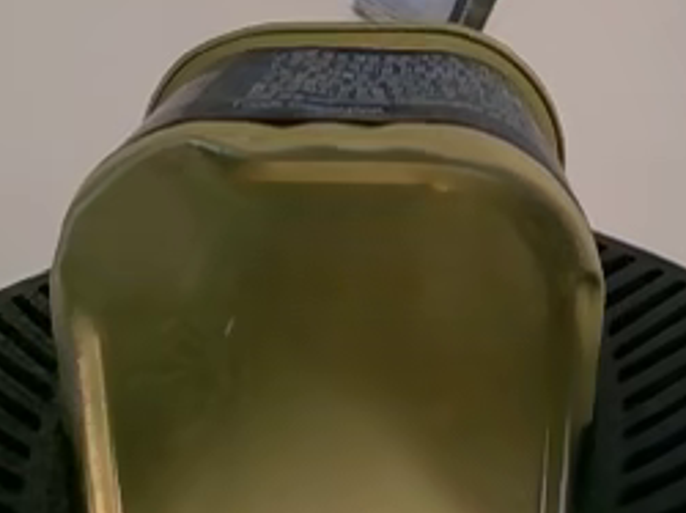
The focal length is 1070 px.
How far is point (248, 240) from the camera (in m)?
0.10
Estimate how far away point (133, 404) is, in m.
0.10
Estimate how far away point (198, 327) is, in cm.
9.8
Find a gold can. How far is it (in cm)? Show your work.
Location: (256, 382)
Edges: (83, 475), (566, 475)
Size in pixels = 566 - 83 = 483 px
Real size ≈ 4.6 cm
Distance from the camera = focal length × real size / size in pixels = 1070 × 4.6 / 483 = 10.2 cm
